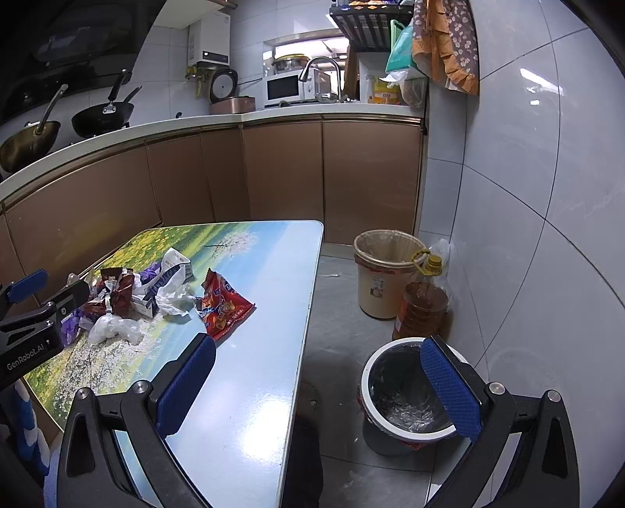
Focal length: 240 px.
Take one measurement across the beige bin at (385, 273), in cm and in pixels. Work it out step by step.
True size ≈ 35.0 cm
Edge pixels: (360, 307), (398, 231)
Size in pixels = sqrt((398 - 360)^2 + (307 - 231)^2) = 85 px
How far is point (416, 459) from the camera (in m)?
0.444
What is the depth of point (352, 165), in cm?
103.5
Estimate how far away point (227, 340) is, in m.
0.274
